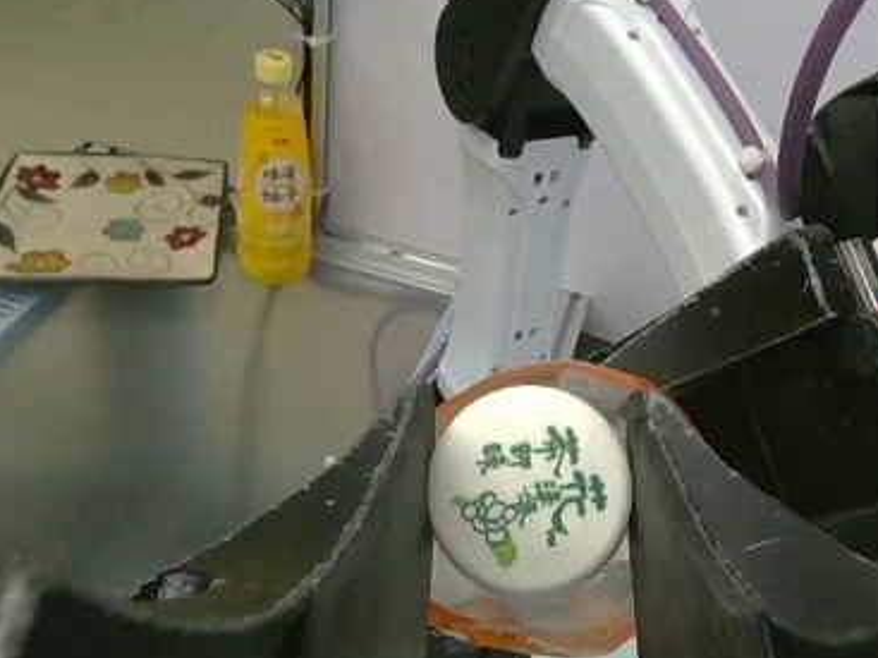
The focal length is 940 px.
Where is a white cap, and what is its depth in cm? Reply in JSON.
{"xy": [527, 465], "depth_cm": 13.1}
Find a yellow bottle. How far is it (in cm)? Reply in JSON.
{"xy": [273, 142], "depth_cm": 79.7}
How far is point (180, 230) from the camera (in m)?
0.90
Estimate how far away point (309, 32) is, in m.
0.82
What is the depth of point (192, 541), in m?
0.65
